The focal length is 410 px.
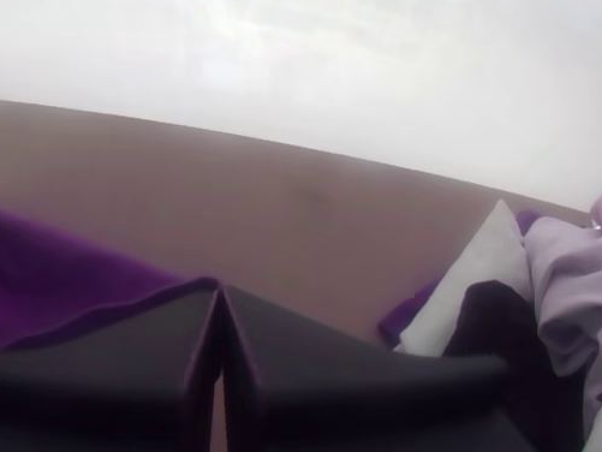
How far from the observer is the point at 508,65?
394mm

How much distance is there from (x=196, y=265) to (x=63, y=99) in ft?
0.838

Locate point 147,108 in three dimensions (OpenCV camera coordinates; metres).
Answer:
(-0.168, -0.129, 0.420)

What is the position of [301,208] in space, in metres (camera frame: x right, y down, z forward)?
(0.000, -0.012, 0.293)

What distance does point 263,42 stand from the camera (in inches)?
15.20

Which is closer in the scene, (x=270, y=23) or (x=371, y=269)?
(x=371, y=269)

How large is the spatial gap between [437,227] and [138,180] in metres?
0.227

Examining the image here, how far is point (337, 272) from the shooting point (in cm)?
28.0

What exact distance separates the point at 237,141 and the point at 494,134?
12.47 inches

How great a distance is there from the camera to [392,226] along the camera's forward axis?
30.3cm

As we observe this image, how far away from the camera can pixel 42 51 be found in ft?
1.227

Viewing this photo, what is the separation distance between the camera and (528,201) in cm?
34.6

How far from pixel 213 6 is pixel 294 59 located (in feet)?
0.326

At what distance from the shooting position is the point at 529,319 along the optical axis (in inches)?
7.07

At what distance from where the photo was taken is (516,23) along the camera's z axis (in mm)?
356

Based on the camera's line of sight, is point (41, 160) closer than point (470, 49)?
Yes

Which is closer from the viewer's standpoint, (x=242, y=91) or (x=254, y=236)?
(x=254, y=236)

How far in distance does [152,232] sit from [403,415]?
247 millimetres

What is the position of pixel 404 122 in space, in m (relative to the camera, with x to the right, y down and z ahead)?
(0.115, -0.110, 0.431)

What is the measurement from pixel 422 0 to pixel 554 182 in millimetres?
295

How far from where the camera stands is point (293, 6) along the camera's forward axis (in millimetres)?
367
